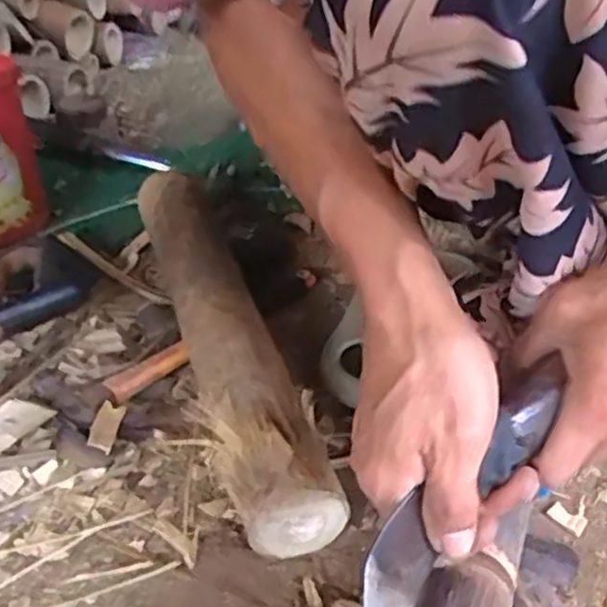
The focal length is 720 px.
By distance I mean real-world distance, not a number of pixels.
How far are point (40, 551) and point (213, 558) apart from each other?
0.111 metres

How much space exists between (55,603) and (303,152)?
29.9cm

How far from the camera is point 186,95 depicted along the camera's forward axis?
114.1 centimetres

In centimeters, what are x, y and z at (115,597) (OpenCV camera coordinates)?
(-11.5, 18.1, 41.9)

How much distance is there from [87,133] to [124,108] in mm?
197

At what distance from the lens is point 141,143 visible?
1001 millimetres

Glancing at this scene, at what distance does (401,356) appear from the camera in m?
0.298

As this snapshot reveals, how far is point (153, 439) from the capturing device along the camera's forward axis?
0.530 m

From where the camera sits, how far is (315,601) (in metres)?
0.405

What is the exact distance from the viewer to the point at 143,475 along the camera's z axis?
504 millimetres

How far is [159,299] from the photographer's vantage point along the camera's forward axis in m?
0.694

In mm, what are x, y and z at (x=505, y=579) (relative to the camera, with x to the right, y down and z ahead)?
(103, 141, 345)

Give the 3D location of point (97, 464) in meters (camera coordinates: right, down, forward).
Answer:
(-0.145, 0.117, 0.501)

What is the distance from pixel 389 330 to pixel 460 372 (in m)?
0.035

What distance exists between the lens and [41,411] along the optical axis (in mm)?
531

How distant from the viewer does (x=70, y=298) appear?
64.1cm
